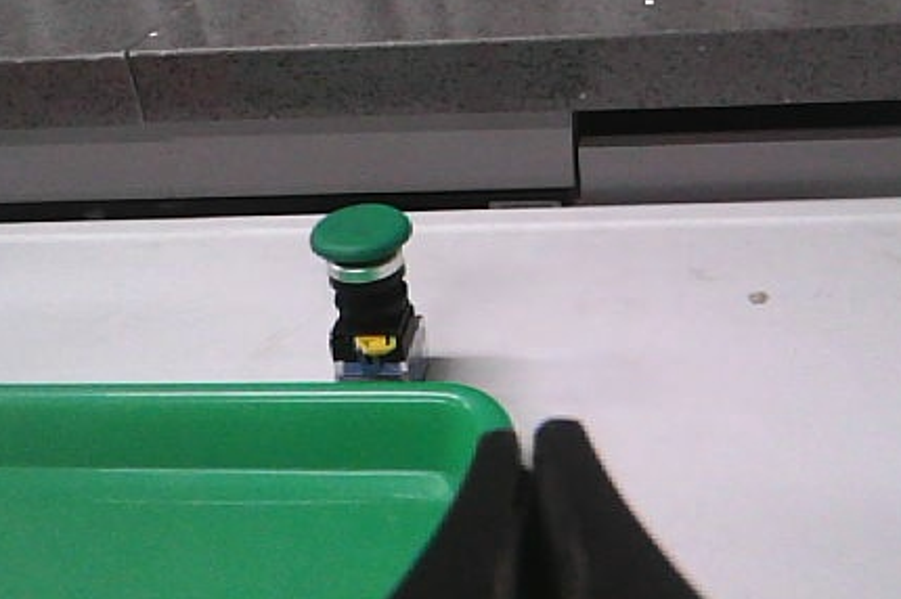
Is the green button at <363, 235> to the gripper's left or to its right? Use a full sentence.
For alignment with the green button at <363, 235>, the direction of travel is left.
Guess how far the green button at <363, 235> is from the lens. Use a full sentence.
From the viewpoint of this photo, the green button at <363, 235> is 15.1 inches away.
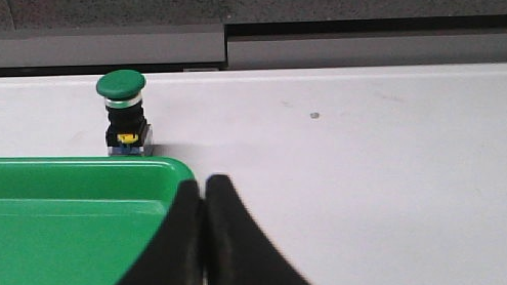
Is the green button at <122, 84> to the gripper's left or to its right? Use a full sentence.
For alignment with the green button at <122, 84>, the direction of travel is left.
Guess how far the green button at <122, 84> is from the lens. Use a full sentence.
From the viewpoint of this photo, the green button at <122, 84> is 15.1 inches away.
